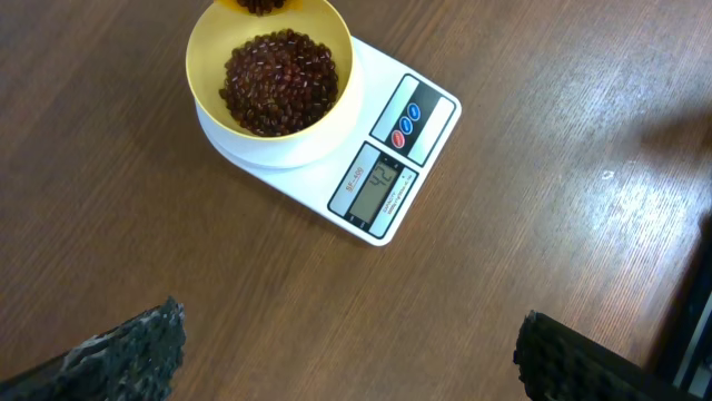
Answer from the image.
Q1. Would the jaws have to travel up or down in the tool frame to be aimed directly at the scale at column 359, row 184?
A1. down

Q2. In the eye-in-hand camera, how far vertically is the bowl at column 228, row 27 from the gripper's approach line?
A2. up: 2.8 in

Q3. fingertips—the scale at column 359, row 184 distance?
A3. 8.7 in

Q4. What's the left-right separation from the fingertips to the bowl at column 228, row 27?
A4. left: 3.9 in

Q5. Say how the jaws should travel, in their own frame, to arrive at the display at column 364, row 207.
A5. right: 0.3 in, down: 2.7 in and forward: 8.1 in

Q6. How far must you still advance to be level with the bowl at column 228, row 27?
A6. 9.5 in

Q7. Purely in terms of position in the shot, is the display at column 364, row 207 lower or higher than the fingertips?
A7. higher

